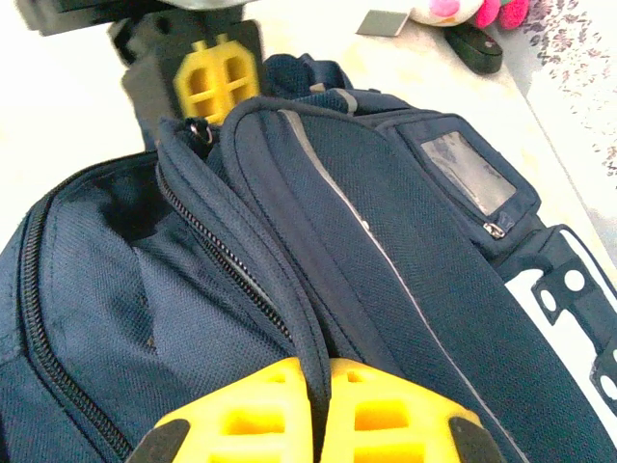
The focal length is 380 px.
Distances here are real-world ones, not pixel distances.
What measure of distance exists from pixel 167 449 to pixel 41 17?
162 mm

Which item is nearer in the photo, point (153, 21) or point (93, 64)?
point (153, 21)

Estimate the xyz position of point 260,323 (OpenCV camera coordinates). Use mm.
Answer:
(-13, 24, 101)

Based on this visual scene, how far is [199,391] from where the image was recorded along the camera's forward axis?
0.10 meters

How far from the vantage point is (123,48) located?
0.592 ft

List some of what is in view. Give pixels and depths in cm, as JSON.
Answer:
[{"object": "zip", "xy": [223, 251], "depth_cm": 10.0}]

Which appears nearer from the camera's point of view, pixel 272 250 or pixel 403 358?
pixel 272 250

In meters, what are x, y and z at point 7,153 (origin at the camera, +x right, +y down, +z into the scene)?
(-0.217, -0.059, 0.270)

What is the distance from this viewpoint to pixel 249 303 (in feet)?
0.33

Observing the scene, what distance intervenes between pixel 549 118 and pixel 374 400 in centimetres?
58.2

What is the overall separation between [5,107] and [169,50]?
224 millimetres

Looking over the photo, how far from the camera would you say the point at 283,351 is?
0.325 feet

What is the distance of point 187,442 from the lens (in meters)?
0.06

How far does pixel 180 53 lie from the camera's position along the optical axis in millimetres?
149

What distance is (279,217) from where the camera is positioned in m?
0.11

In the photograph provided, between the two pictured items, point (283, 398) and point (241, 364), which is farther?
point (241, 364)

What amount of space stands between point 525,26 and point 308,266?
61.1 centimetres

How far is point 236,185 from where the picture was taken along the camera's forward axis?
0.11 metres
